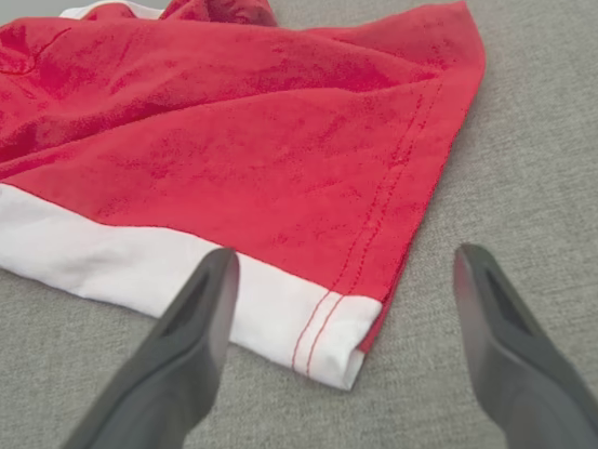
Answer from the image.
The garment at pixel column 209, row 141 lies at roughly 19.3 centimetres from the camera.
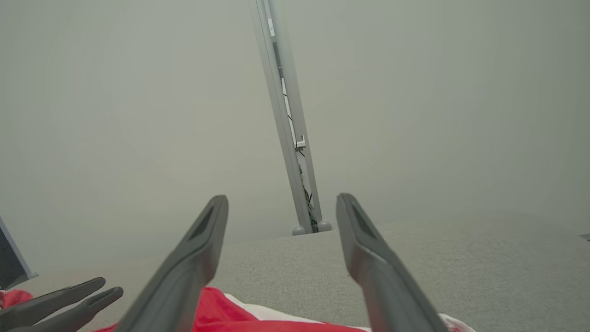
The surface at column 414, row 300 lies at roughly 6.3 centimetres from the camera.
